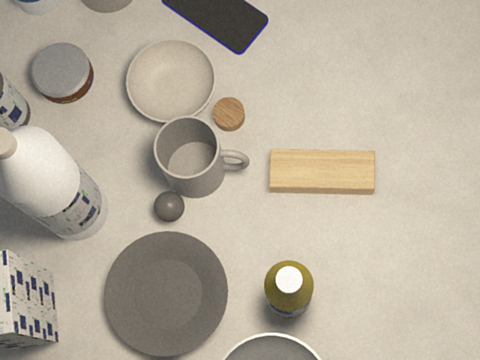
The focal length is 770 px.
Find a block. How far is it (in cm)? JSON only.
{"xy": [322, 172], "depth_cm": 104.4}
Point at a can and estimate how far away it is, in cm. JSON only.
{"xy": [62, 73], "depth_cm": 110.4}
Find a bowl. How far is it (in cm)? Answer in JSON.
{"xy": [171, 79], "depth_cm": 112.5}
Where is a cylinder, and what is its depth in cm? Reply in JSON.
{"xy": [229, 114], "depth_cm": 108.8}
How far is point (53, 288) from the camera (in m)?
1.052
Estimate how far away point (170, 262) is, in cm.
105.4
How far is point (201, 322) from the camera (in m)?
1.024
